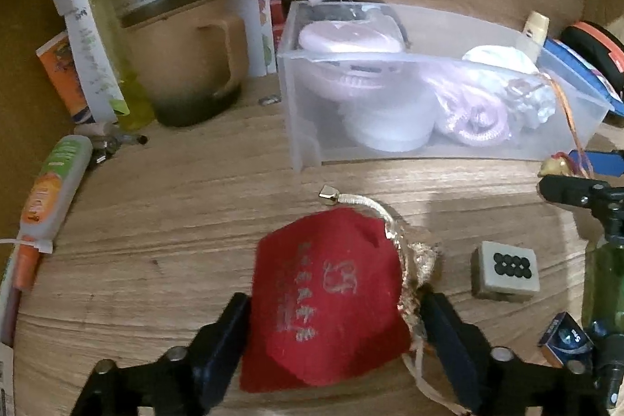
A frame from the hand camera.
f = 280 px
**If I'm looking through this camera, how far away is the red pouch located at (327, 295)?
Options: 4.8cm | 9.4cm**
9.4cm

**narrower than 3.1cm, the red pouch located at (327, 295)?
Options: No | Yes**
No

